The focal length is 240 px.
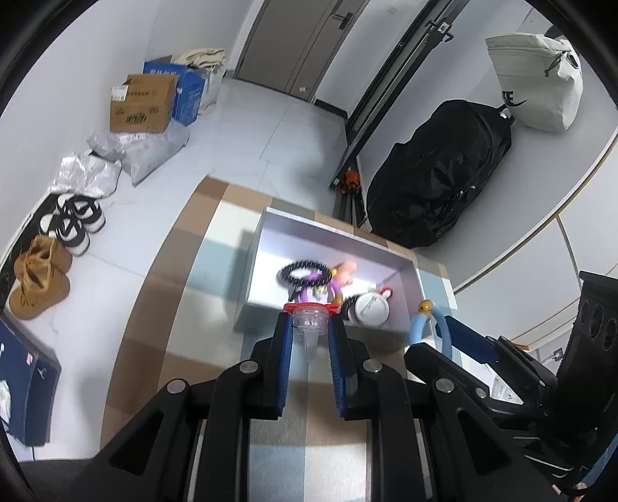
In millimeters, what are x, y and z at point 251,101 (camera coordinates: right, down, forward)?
(-441, -1253, 1492)

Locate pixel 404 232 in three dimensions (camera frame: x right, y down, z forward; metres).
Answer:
(0.233, -0.076, 0.541)

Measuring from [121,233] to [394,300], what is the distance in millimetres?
781

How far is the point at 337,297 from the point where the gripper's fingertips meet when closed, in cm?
11.9

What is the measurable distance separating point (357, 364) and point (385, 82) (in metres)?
2.115

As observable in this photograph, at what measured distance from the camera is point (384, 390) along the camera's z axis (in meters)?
0.066

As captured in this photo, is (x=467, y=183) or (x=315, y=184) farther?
(x=315, y=184)

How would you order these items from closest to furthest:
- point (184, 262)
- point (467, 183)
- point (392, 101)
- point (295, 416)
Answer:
point (295, 416), point (184, 262), point (467, 183), point (392, 101)

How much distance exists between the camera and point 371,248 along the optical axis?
0.810ft

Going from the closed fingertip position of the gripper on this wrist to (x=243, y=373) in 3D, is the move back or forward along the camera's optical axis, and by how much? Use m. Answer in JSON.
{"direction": "back", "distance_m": 0.055}

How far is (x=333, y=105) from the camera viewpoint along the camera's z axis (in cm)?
197.5

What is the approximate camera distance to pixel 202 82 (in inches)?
33.77

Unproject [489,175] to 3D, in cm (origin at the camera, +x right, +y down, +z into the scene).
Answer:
(40.1, -19.5, 38.5)

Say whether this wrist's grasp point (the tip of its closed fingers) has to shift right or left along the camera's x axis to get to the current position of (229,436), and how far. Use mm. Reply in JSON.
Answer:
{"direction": "left", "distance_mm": 21}

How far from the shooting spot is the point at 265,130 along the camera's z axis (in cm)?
127.6

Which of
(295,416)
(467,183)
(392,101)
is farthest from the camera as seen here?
(392,101)

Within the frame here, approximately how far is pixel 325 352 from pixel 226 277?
119mm

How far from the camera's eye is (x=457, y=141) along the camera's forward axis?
1.248 feet

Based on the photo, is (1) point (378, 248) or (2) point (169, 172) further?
(2) point (169, 172)

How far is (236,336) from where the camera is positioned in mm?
193

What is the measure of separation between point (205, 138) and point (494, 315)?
1.364 metres

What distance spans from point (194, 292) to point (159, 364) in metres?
0.073

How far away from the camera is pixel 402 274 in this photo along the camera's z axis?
0.888 feet

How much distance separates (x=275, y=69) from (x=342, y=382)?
2.497 metres

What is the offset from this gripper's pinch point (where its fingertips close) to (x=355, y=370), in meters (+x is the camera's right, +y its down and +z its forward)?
(0.017, 0.003, -0.054)

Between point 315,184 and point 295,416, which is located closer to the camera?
point 295,416

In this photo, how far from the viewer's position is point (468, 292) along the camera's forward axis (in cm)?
48.5
